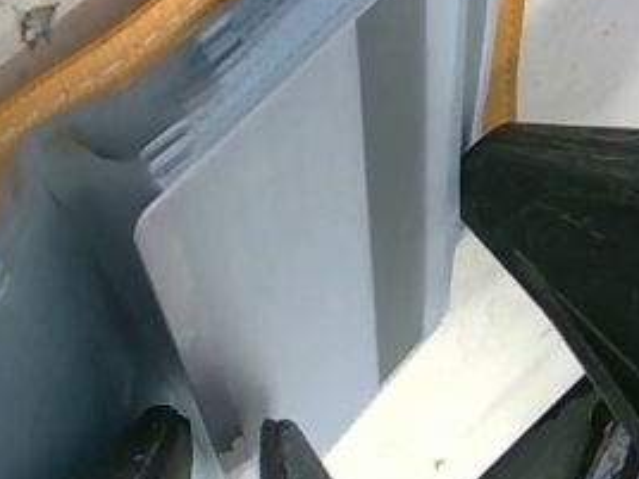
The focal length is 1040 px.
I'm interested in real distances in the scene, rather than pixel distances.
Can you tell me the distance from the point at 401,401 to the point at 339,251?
0.100 m

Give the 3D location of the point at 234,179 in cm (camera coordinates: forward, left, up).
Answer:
(12.0, 1.0, 0.7)

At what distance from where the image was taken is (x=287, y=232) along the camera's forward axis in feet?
0.443

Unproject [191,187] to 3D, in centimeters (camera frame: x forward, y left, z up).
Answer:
(11.4, 1.4, 0.6)

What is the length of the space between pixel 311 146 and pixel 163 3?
0.028m

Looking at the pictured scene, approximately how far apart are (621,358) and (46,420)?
9.8 cm

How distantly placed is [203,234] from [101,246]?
1.3 centimetres

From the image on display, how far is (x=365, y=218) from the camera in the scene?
151 millimetres

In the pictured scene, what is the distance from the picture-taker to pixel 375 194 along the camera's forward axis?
0.151 m

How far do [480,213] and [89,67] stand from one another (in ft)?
0.270

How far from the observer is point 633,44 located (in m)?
0.233

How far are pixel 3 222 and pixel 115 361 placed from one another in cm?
2.7

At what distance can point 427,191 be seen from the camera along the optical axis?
16.5cm

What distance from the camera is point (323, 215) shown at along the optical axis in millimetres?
141

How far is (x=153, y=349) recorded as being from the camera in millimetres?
129

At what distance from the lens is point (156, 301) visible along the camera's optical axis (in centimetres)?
11.9

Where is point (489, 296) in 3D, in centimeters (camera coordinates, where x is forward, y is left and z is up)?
(25.0, -4.0, -1.4)

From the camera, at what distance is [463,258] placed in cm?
22.4
